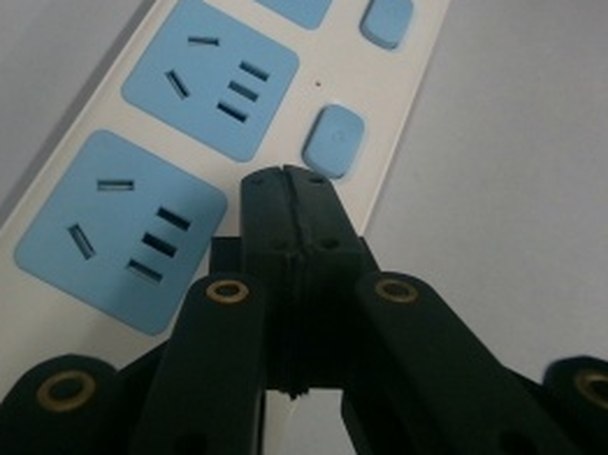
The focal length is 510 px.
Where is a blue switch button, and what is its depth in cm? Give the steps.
Location: (335, 135)
Edge pixels: (311, 130), (357, 153)
Size in the image = sqrt((357 - 311)**2 + (153 - 130)**2) = 51 px
Physical size ~ 1.3 cm
Distance from the camera = focal length * physical size / size in the image = 510 * 1.3 / 51 = 13.0 cm
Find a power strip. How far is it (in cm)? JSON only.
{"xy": [263, 77], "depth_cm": 12.6}
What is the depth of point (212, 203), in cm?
11.4
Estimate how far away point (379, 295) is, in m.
0.07
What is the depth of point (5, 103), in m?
0.14
